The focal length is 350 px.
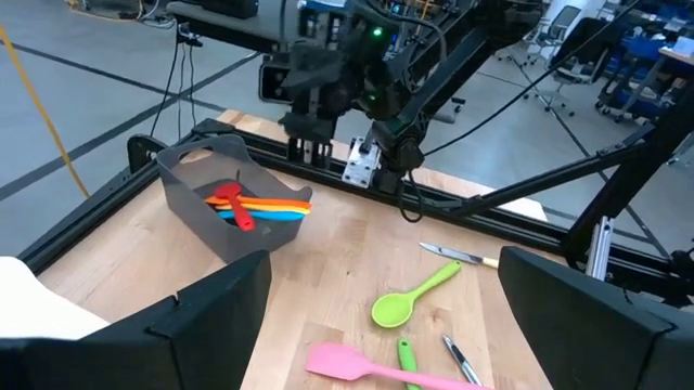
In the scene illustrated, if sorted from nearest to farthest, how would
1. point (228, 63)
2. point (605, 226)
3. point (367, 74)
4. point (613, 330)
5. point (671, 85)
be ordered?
point (613, 330) → point (367, 74) → point (605, 226) → point (228, 63) → point (671, 85)

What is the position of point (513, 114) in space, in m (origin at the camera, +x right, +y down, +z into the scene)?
(1.756, -0.905, 3.749)

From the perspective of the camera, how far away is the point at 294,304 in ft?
1.41

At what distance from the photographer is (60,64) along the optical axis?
97.31 inches

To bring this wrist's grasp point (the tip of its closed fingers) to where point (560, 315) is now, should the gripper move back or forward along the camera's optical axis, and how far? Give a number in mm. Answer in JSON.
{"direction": "back", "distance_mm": 30}

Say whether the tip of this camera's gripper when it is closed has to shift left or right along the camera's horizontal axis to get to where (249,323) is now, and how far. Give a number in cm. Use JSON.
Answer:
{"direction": "left", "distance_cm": 3.6}

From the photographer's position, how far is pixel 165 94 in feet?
7.69

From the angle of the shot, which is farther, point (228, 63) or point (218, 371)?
point (228, 63)

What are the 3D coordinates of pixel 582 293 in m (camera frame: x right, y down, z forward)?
(0.049, 0.020, 0.073)

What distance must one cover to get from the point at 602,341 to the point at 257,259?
0.265 ft

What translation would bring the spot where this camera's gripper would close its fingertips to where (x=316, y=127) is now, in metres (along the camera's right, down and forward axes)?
(-0.048, -0.099, 0.285)

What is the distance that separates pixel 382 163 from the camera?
0.61m

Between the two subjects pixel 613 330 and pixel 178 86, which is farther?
pixel 178 86

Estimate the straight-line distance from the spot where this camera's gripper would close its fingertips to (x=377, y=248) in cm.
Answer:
43.9

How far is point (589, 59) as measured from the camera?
156.59 inches

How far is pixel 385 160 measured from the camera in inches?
24.07

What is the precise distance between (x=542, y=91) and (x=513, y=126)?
1.46 m

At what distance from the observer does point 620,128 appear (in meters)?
4.22

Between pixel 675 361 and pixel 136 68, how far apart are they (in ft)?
10.88

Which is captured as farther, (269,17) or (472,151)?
(472,151)

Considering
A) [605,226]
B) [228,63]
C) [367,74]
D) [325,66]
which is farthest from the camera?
[228,63]

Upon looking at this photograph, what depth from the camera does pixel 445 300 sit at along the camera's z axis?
19.31 inches

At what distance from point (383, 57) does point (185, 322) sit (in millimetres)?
429

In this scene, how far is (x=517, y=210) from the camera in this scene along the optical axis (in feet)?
2.34

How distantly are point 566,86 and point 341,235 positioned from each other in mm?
5075

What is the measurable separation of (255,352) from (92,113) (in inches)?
92.34

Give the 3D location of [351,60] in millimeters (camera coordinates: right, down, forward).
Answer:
(2, -159, 403)
